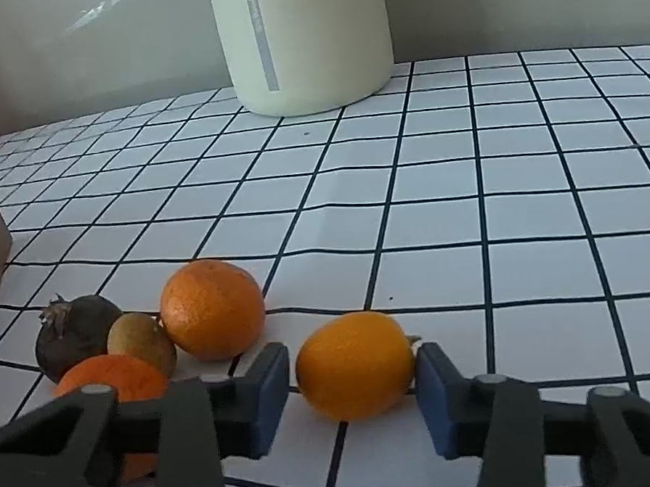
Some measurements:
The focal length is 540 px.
Prompt: To wedge a folded napkin into the gap between the dark brown wrinkled fruit located at <76, 326> and the orange located at <355, 365>, which side of the dark brown wrinkled fruit located at <76, 326> should it go against, from the camera's view: right or left? Format: JSON
Response: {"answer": "right"}

Prompt: If the small greenish-brown kiwi-like fruit located at <137, 336> drifted to the left in the image, would it gain clearance from the orange located at <355, 365>? Format: JSON
Response: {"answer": "yes"}

